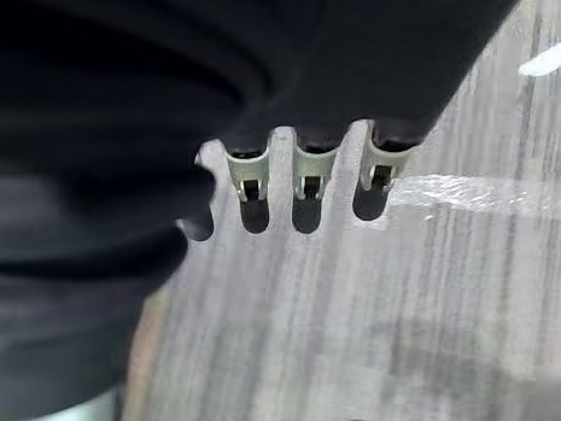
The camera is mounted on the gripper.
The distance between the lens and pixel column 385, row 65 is 0.085 meters.
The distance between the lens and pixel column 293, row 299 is 0.668 meters.
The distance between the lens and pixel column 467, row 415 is 0.565 meters.
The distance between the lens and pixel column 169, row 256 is 0.078 meters.
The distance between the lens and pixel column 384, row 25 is 0.073 meters.
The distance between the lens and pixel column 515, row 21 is 0.647 meters.
